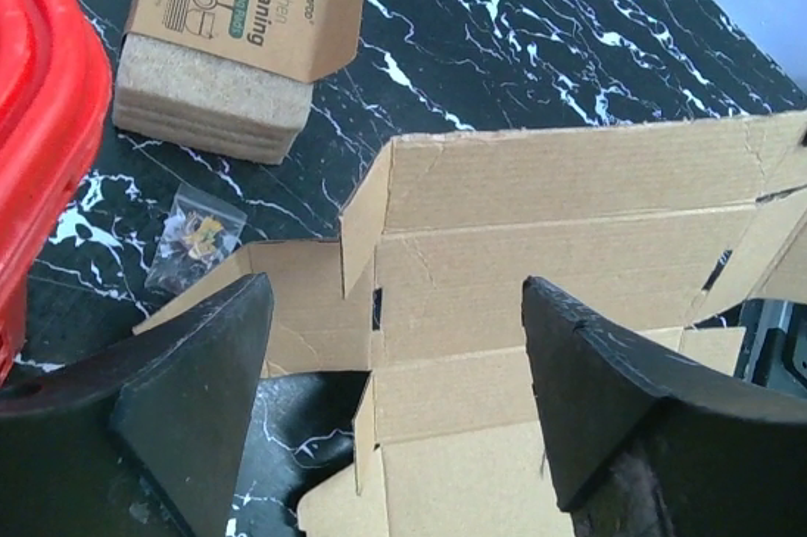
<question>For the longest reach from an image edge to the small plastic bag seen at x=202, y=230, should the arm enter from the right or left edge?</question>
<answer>right</answer>
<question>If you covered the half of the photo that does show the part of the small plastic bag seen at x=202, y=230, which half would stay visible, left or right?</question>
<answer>right</answer>
